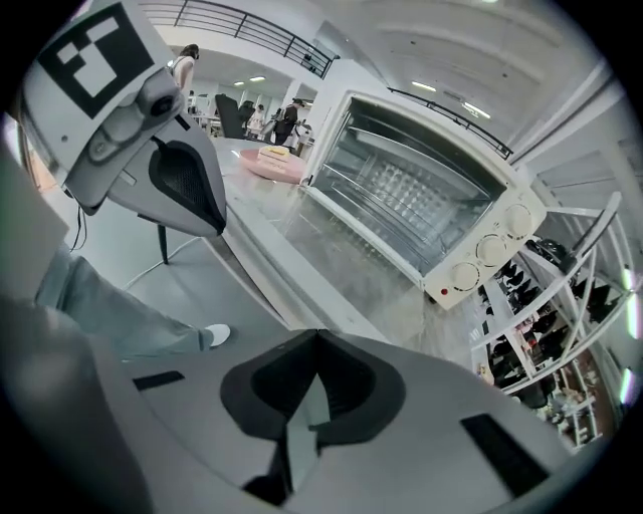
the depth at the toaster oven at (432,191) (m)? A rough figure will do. roughly 0.36 meters
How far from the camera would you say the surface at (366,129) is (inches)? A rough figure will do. roughly 11 inches
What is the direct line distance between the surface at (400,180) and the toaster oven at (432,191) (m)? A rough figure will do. roughly 0.10 meters
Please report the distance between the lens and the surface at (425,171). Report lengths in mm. roughly 238 millimeters
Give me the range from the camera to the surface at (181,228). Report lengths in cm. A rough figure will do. roughly 10 centimeters
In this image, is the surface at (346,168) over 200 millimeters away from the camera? yep
